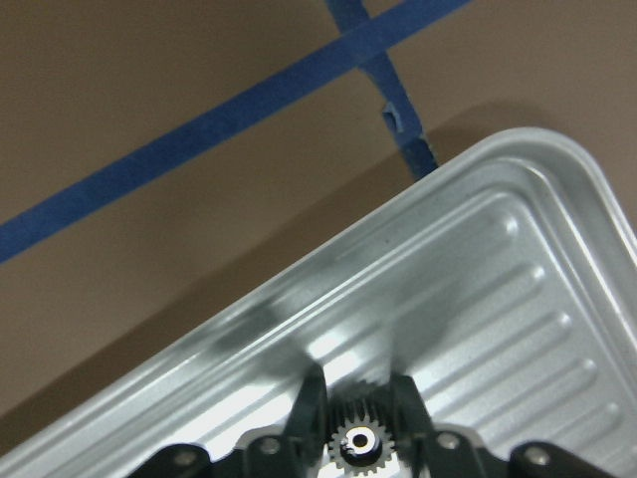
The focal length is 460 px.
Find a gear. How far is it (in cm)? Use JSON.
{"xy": [359, 445], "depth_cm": 14.5}
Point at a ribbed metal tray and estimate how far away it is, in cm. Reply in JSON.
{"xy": [488, 284], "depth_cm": 15.0}
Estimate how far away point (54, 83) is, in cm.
13.3
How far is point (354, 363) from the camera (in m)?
0.150
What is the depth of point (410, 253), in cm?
14.7
